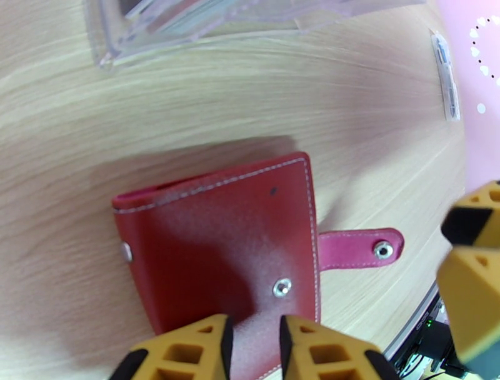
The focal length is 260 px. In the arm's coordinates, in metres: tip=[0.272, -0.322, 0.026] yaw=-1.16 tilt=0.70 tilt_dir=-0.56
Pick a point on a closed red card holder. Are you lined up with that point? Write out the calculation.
Closed red card holder: pixel (219, 237)
Spot straight below the gripper: (244, 312)
Gap right in the image: about -0.010 m
Gap up in the image: about 0.034 m
Image right, in the arm's axes = (cos(yaw), sin(yaw)) = (cos(-1.16), sin(-1.16)) = (0.399, -0.917)
Image up, in the arm's axes = (-sin(yaw), cos(yaw)) = (0.917, 0.399)
Move = gap right * image right + gap up * image up = -0.010 * (0.399, -0.917) + 0.034 * (0.917, 0.399) = (0.027, 0.023) m
Target = tip + move = (0.272, -0.322) + (0.027, 0.023) = (0.299, -0.299) m
Length of the move = sqrt(0.027^2 + 0.023^2) = 0.035 m
Lined up (within 0.02 m)? 0.035 >= 0.02, so no
